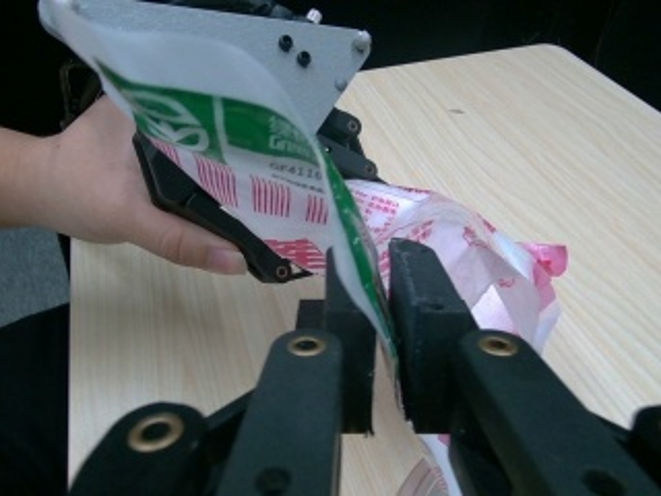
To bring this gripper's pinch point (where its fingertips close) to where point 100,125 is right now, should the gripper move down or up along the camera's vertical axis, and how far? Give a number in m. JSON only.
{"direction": "up", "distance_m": 0.062}

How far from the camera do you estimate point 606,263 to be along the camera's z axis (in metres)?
0.339

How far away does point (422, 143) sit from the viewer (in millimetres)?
435

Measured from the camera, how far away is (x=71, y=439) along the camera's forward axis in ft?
0.820

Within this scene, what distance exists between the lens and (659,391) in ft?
0.894

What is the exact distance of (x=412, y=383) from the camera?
7.8 cm

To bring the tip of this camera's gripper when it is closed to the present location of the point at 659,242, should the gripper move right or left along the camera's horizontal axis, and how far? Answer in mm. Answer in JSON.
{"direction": "right", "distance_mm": 254}

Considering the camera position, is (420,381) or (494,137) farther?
(494,137)

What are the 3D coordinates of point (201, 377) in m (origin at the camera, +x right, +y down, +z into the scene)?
(-0.079, 0.079, 0.275)

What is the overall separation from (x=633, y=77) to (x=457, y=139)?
1206 mm

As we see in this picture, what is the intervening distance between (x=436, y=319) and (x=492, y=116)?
1.469 ft

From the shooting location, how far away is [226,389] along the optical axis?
270 mm

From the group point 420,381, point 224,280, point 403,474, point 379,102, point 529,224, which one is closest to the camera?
point 420,381

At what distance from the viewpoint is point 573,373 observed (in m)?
0.280

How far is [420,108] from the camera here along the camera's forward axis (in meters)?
0.475

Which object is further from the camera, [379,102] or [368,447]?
[379,102]

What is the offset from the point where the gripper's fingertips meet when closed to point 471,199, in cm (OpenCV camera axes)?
(11.1, -4.8, 27.1)

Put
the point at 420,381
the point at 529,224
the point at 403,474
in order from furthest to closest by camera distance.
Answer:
the point at 529,224 → the point at 403,474 → the point at 420,381

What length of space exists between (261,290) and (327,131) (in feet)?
0.464

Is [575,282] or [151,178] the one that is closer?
[151,178]

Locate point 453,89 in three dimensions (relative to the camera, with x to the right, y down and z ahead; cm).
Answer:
(13.8, -17.8, 50.1)

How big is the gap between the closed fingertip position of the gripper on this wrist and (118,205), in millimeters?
138

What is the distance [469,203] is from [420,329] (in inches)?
12.85

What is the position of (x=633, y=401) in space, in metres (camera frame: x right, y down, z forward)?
(0.184, 0.094, 0.267)

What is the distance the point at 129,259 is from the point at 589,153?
16.66 inches

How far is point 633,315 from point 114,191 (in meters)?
0.334

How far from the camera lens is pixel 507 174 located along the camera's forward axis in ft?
1.331
